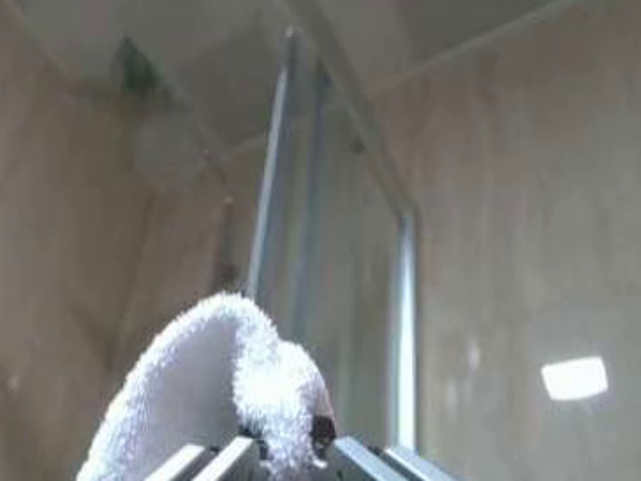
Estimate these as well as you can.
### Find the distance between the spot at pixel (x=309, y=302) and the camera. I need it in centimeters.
81.6 cm

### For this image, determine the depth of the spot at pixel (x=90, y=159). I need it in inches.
61.8 in

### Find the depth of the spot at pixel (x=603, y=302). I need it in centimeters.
99.0 cm

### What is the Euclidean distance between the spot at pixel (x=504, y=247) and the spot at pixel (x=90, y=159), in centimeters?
111.3 cm

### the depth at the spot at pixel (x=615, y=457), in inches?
34.9 in

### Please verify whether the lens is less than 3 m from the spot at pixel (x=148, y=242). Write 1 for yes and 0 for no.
1

